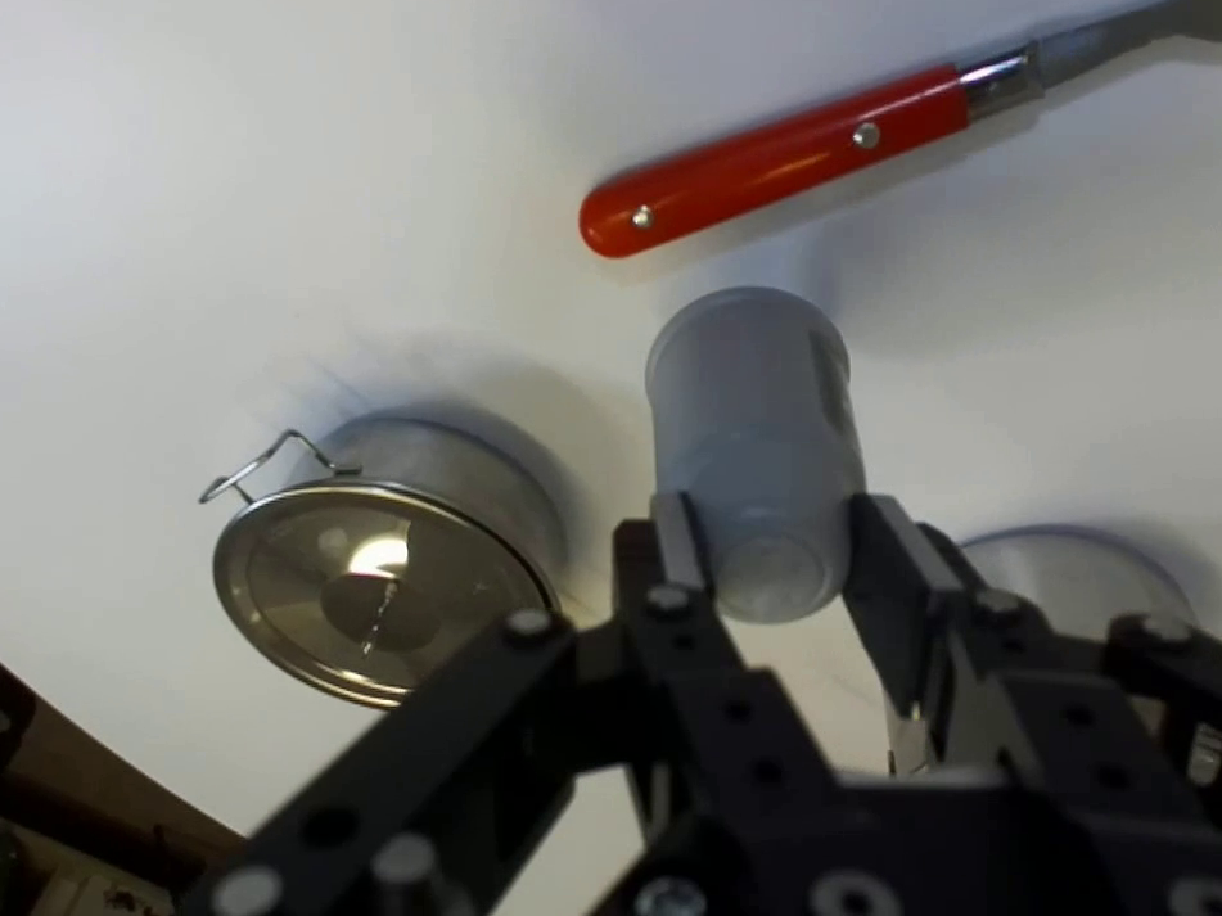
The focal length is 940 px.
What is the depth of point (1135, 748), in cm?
9.3
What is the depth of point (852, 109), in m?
0.200
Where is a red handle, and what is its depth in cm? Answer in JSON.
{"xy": [753, 168], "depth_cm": 20.8}
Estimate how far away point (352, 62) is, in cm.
21.4
